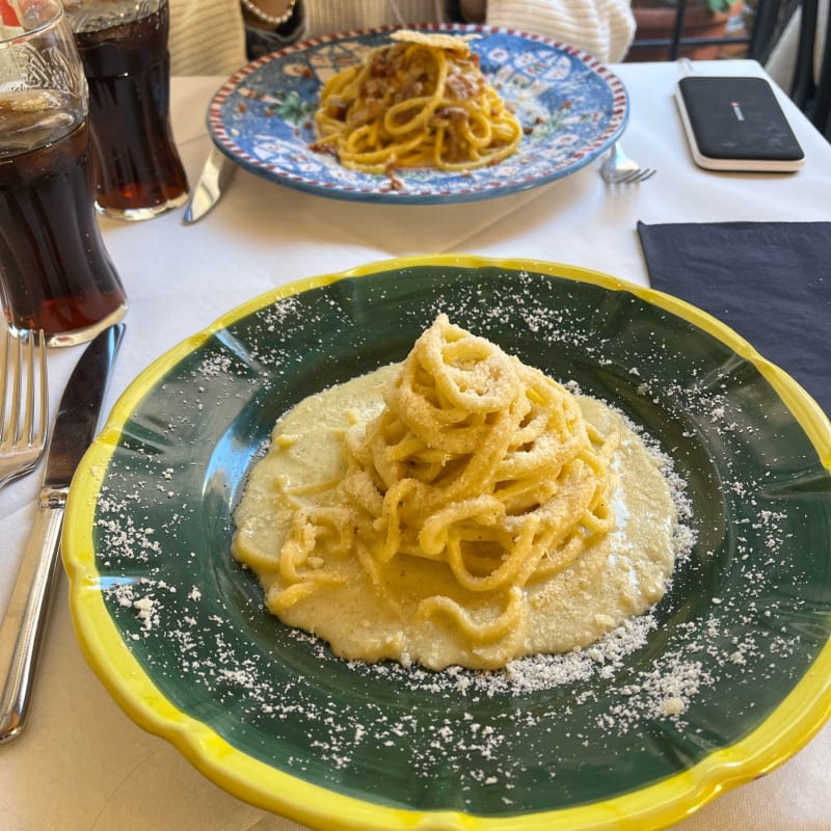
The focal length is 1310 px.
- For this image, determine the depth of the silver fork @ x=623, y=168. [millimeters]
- About 855 millimeters
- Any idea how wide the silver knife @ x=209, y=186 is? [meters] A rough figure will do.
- About 0.02 meters
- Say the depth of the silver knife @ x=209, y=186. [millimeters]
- About 850 millimeters
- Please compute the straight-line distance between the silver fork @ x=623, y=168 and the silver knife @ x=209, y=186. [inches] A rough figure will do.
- About 11 inches
